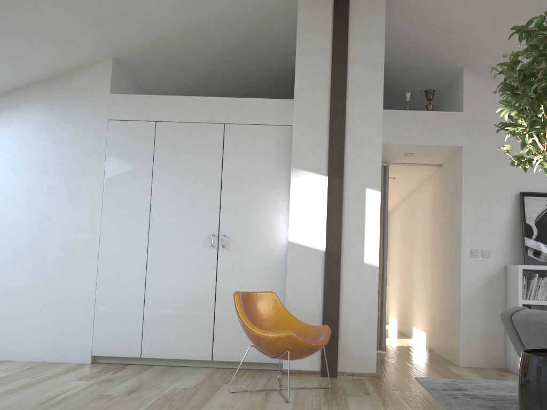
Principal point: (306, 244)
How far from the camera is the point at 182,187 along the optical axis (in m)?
4.37

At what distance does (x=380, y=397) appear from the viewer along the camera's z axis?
340cm

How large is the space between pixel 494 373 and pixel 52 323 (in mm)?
4144

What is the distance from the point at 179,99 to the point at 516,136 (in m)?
3.22

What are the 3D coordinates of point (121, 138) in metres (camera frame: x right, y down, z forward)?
(-1.72, -0.99, 4.41)

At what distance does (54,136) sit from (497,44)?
424 cm

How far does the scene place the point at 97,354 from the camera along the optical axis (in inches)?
168

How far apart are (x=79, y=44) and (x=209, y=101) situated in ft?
3.89

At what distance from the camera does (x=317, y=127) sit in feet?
13.9

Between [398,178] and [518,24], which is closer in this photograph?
[518,24]

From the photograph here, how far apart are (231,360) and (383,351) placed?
220cm

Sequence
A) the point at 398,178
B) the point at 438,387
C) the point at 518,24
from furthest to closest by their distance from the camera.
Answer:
the point at 398,178, the point at 518,24, the point at 438,387

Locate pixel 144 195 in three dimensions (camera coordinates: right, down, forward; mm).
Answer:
(-1491, -449, 4368)

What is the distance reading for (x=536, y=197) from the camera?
4.92m

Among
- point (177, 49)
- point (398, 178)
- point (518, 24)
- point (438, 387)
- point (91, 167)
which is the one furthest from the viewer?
point (398, 178)

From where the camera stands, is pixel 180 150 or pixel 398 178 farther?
pixel 398 178

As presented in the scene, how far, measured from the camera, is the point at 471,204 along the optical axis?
4966 millimetres

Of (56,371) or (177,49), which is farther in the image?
(177,49)

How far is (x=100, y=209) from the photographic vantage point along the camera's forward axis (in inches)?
172

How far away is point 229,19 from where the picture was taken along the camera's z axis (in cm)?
452

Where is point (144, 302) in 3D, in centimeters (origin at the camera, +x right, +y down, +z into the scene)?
(-147, 53, 430)

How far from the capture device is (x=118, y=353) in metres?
4.26

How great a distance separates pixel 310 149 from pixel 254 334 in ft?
5.87
